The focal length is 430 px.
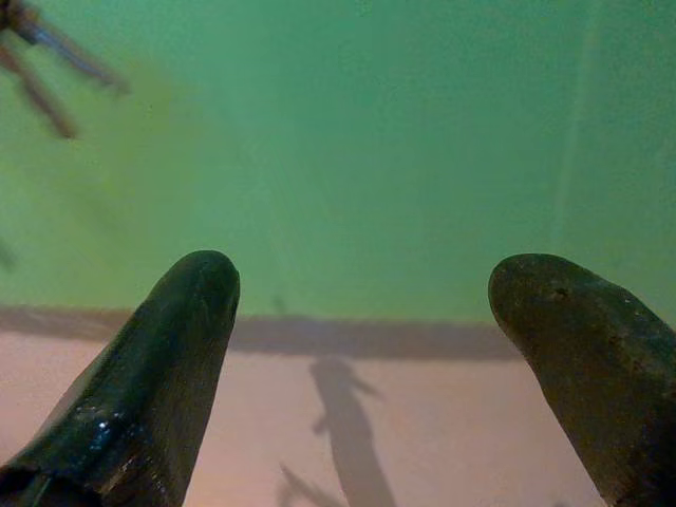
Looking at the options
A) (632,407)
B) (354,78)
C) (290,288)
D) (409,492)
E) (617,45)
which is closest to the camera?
(632,407)

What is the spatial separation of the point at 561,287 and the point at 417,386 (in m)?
0.19

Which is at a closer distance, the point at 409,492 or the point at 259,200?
the point at 259,200

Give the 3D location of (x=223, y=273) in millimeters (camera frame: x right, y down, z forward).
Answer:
(-24, 5, 90)

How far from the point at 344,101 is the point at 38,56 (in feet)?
0.42

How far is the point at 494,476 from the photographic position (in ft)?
0.96

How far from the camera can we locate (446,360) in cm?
22.6

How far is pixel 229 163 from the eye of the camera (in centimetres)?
18.5

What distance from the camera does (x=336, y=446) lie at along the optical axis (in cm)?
32.1

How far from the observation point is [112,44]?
0.17 m

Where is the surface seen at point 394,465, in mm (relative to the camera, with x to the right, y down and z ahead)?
(42, 162, 320)

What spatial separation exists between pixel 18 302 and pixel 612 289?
36.0cm

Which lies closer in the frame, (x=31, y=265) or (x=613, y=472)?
(x=613, y=472)

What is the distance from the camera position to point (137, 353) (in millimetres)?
62

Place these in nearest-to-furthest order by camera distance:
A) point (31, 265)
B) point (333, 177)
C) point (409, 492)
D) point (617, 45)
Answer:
1. point (617, 45)
2. point (333, 177)
3. point (31, 265)
4. point (409, 492)

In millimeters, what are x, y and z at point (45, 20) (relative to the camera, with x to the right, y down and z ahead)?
(-114, -89, 166)

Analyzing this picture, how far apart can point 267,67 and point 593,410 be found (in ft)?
0.48

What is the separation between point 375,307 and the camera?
21.4 centimetres

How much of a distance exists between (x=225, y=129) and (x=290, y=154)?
2.9 cm

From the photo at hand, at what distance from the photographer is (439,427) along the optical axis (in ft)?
0.90

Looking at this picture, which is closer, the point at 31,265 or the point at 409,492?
the point at 31,265

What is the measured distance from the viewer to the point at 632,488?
64 millimetres
